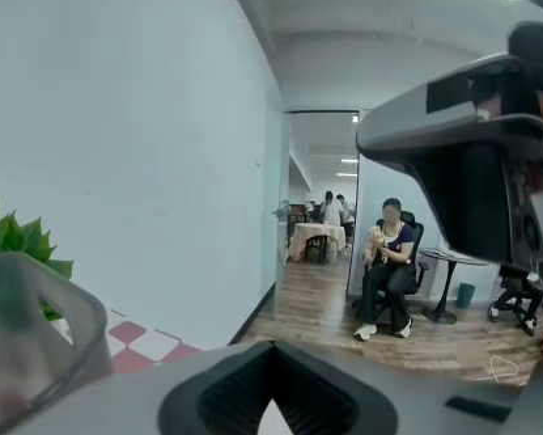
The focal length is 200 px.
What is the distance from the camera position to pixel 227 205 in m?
1.131

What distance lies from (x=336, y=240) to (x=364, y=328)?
219.5 cm

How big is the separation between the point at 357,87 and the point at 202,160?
2219 millimetres

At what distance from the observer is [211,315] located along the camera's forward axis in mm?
966

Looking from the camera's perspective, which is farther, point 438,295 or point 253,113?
point 438,295

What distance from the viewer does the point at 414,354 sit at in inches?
43.82

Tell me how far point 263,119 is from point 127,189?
1.422 metres

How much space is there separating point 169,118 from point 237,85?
0.699 m

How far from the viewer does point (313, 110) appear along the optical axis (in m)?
2.258

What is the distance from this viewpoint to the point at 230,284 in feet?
3.932

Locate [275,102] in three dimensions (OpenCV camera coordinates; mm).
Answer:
(44, -1215, 1973)

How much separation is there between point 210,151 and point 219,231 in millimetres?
417

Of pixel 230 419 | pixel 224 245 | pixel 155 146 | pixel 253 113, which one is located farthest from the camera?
pixel 253 113

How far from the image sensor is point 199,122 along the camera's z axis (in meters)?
0.836

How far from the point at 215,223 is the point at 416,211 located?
2.234 meters

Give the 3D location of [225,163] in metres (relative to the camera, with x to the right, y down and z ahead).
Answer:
(-0.257, -0.312, 1.096)

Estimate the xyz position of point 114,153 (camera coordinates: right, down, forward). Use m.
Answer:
(-0.435, -0.192, 0.460)

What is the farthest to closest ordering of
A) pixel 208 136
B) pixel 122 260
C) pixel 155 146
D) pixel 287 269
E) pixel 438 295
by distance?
pixel 287 269 → pixel 438 295 → pixel 208 136 → pixel 155 146 → pixel 122 260

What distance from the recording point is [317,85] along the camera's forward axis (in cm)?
220.5

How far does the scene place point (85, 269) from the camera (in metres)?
0.373

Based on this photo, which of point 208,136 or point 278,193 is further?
point 278,193

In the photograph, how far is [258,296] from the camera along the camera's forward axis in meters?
1.726
